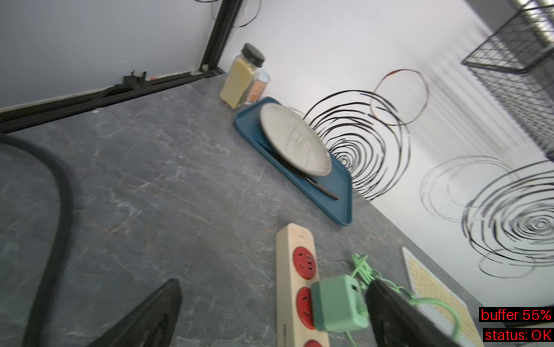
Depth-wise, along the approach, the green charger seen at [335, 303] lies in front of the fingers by 5.1 cm.
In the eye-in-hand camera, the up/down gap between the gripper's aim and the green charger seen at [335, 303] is 9.8 cm down.
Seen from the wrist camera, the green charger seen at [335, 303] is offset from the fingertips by 5.8 cm right.
